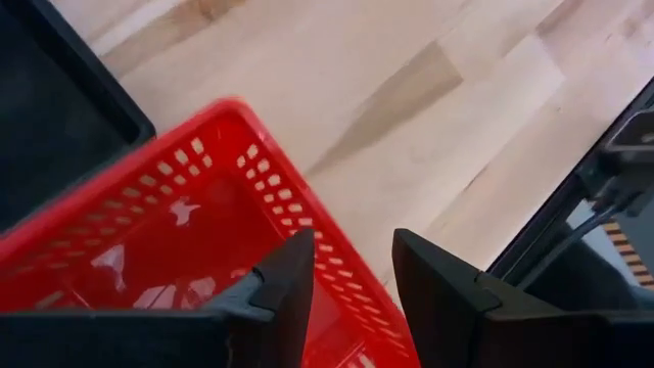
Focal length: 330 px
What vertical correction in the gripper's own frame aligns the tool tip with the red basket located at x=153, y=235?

Down: 2.0 centimetres

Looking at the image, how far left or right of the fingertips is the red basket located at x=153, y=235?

Left: 9.4 centimetres

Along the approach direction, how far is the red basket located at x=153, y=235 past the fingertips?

4.3 centimetres

